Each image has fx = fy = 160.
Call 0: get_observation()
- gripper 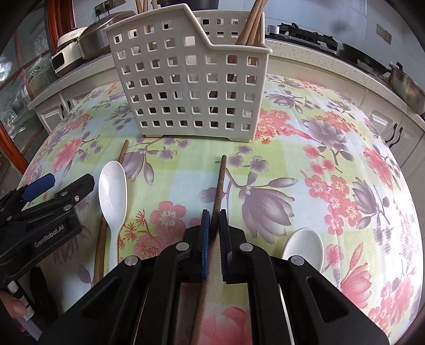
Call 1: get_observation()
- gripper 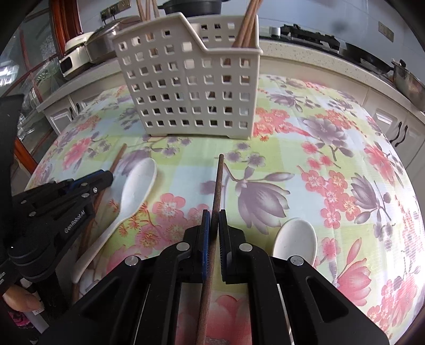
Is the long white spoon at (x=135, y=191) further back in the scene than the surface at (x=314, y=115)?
No.

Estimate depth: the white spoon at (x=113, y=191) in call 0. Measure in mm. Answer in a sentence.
The camera is 132 millimeters from the white spoon at (x=113, y=191) in call 0.

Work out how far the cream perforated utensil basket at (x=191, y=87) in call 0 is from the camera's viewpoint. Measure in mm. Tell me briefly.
Depth: 136 millimeters.

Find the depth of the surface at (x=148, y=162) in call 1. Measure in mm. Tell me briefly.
176 millimeters.

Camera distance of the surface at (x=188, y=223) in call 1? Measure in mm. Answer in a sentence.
I'd say 137 millimeters.

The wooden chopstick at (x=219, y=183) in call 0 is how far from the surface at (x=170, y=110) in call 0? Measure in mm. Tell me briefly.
~91 millimeters

